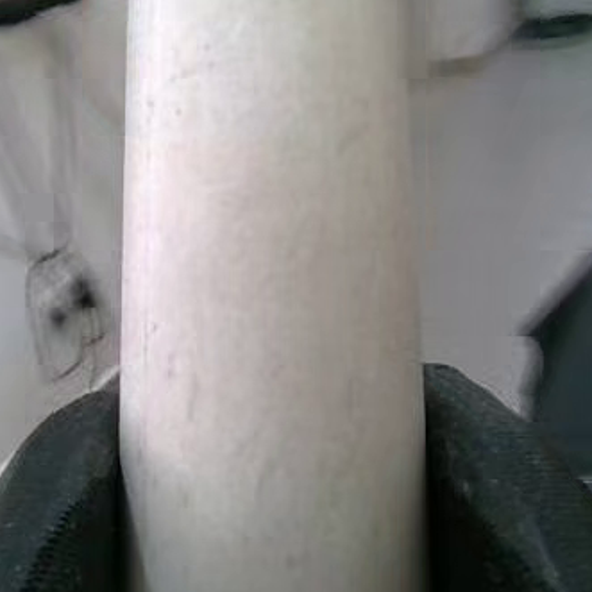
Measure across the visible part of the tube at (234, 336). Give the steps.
Real size ≈ 3.1 cm
Endpoints: (124, 338), (418, 334)
Apparent size = √((418 - 124)² + (338 - 334)²) = 294 px
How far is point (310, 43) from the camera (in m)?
0.071
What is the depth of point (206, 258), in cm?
7.1
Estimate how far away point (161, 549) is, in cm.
7.2
